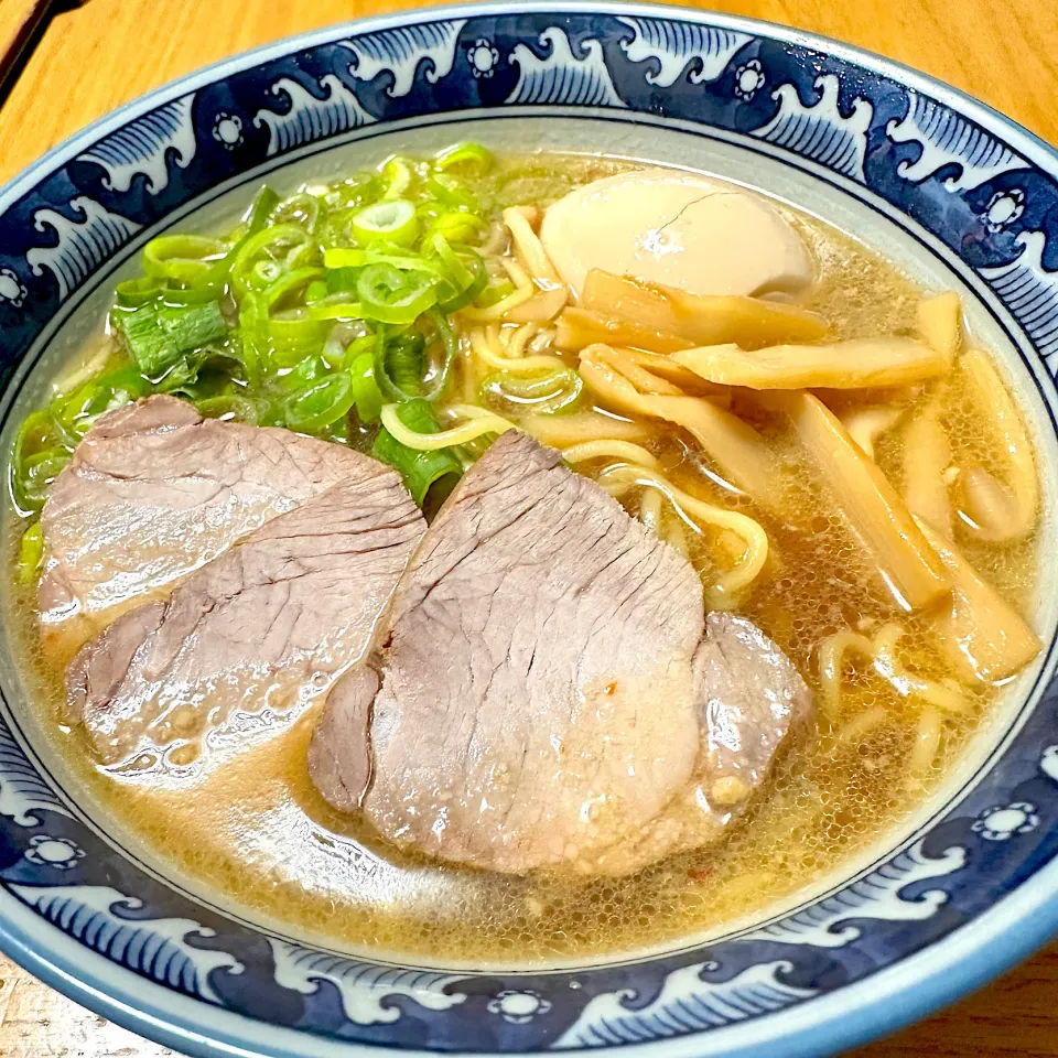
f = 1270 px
the pork slice with marbling at <552, 688> width estimate - 0.075 meters.
the green onion slice at <417, 461> to the pork slice with marbling at <552, 688> straight line - 0.055 meters.
estimated width of the green onion slice at <417, 461> - 0.011 meters.
the pork slice with marbling at <552, 688> depth value - 0.210 meters.
